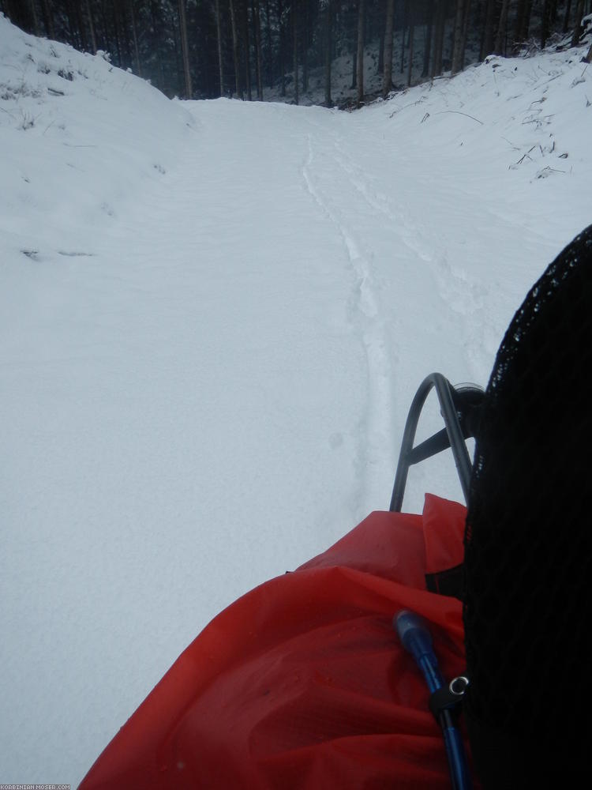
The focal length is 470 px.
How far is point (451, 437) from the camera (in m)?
1.202
